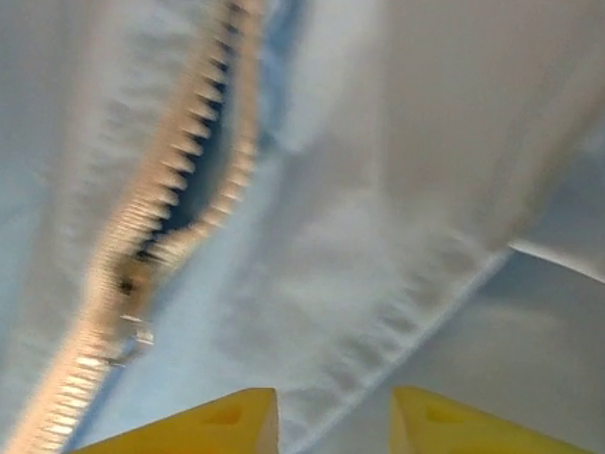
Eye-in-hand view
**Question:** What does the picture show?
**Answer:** A close-up of pale fabric with a partly open, light-coloured zipper on the left, seen above two yellow gripper fingertips.

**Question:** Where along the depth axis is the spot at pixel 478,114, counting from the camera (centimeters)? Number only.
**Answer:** 10

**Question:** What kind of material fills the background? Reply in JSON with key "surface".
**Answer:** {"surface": "pale grey-blue fabric"}

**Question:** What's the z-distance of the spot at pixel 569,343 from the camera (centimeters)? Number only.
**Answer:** 10

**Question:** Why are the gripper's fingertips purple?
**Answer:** They aren't purple; the gripper's fingertips are yellow.

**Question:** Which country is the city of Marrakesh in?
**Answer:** Marrakesh is in Morocco.

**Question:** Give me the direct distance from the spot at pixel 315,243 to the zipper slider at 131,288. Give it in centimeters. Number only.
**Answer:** 4

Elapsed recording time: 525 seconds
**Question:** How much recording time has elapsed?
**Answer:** The elapsed recording time is 525 seconds.

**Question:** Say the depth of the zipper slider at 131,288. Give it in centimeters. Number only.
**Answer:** 13

